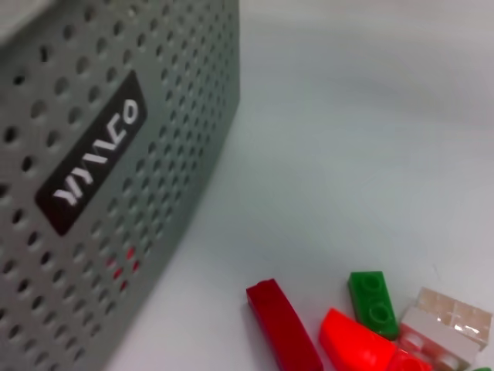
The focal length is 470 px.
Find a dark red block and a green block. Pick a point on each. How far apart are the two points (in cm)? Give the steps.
Dark red block: at (296, 353), depth ≈ 19.8 cm
Green block: at (373, 307), depth ≈ 21.1 cm
Gap in the image plane ≈ 3.9 cm
Depth gap = 21.1 - 19.8 = 1.3 cm
Total distance = sqrt(gap in the image plane^2 + depth gap^2) = sqrt(3.9^2 + 1.3^2) = 4.1 cm
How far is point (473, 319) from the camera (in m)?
0.206
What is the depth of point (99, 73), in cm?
14.2
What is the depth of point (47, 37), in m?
0.117
